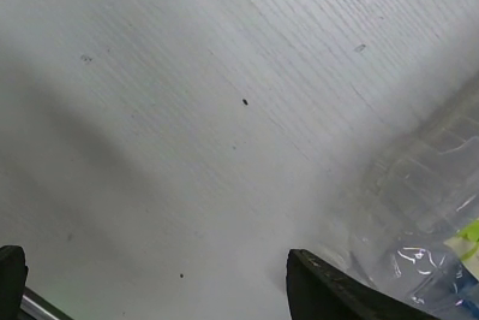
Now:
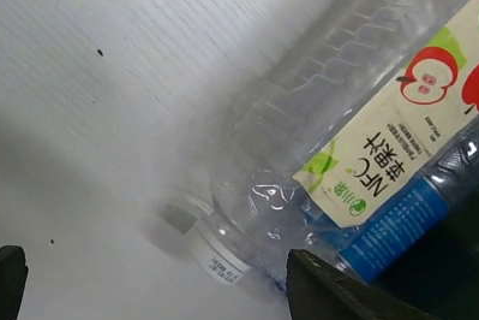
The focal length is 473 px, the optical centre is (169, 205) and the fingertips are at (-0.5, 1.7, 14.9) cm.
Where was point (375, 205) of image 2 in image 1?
out of view
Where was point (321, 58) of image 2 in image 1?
[478, 117]
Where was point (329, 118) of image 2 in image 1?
out of view
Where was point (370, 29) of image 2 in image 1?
out of view
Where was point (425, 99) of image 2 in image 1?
out of view
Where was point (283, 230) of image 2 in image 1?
[429, 295]
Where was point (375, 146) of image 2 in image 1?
out of view
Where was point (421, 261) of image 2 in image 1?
out of view
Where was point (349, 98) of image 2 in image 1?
out of view
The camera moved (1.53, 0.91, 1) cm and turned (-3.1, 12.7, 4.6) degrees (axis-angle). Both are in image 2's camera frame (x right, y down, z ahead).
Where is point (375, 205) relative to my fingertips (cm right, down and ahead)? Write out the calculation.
Same point in image 1: out of view, so can't triangulate
Depth ≈ 23.3 cm
Right of the camera = (x − centre x) × depth ÷ focal length = (375 − 169) × 23.3 ÷ 473 = 10.1 cm
Down from the camera = (y − centre y) × depth ÷ focal length = (205 − 205) × 23.3 ÷ 473 = 0.0 cm
Offset = (right, down, depth) − fingertips = (10.1, 0.0, 23.3) − (-0.5, 1.7, 14.9) = (10.6, -1.7, 8.4) cm
Would closing now pinch that exact spot? no
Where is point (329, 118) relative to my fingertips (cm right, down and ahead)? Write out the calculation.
Same point in image 1: out of view, so can't triangulate
Depth ≈ 21.4 cm
Right of the camera = (x − centre x) × depth ÷ focal length = (329 − 169) × 21.4 ÷ 473 = 7.2 cm
Down from the camera = (y − centre y) × depth ÷ focal length = (118 − 205) × 21.4 ÷ 473 = -3.9 cm
Offset = (right, down, depth) − fingertips = (7.2, -3.9, 21.4) − (-0.5, 1.7, 14.9) = (7.7, -5.6, 6.5) cm
Would closing now pinch that exact spot? no
